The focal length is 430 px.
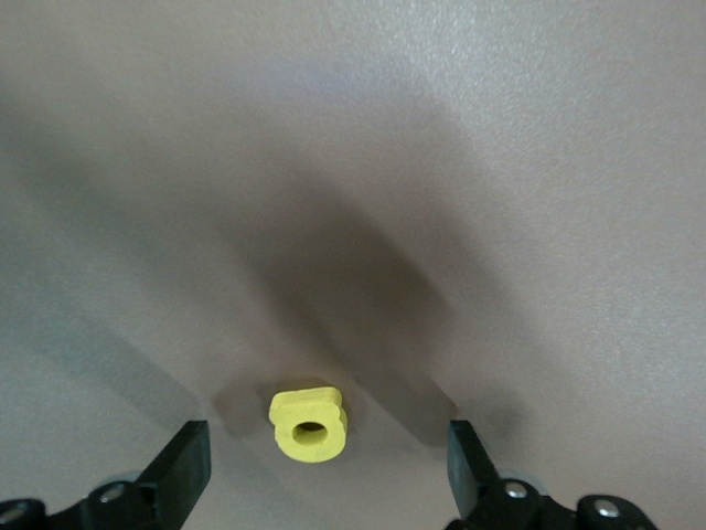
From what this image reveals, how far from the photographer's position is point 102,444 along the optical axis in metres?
0.156

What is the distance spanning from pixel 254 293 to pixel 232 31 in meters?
0.072

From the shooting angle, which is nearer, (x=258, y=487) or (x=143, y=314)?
(x=143, y=314)

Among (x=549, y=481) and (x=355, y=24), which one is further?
(x=549, y=481)

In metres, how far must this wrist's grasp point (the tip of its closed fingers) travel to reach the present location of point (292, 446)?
0.023

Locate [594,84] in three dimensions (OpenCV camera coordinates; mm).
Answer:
(62, -48, 110)

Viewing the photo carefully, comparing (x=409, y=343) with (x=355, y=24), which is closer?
(x=355, y=24)

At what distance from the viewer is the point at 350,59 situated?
10.9cm

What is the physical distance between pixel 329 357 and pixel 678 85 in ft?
0.405

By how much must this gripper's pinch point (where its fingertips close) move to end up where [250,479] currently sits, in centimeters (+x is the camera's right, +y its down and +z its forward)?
(-2.9, 1.7, -0.4)

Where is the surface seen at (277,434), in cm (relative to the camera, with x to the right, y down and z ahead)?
(-2.6, 5.5, 14.3)

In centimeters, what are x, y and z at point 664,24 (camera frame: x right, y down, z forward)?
(7.6, -6.0, 10.5)

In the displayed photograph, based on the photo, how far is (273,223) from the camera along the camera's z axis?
0.410 ft

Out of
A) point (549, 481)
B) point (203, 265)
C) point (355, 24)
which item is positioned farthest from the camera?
point (549, 481)

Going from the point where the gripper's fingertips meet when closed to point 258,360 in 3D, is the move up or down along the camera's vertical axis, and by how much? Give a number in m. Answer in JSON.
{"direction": "up", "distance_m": 0.032}

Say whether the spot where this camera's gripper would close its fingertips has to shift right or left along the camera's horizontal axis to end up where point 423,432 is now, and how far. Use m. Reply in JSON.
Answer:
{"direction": "right", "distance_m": 0.034}

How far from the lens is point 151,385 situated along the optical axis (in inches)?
5.76

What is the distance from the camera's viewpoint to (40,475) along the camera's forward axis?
0.162 m

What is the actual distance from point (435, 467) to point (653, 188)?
0.116 m

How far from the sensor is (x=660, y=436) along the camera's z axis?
5.83 inches

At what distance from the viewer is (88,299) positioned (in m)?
0.135

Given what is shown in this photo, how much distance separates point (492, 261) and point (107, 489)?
0.119 m

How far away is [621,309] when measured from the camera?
132 mm

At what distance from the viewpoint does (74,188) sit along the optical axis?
0.123 m

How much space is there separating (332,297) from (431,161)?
0.164ft

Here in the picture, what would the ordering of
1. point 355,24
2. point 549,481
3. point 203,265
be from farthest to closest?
point 549,481 > point 203,265 > point 355,24
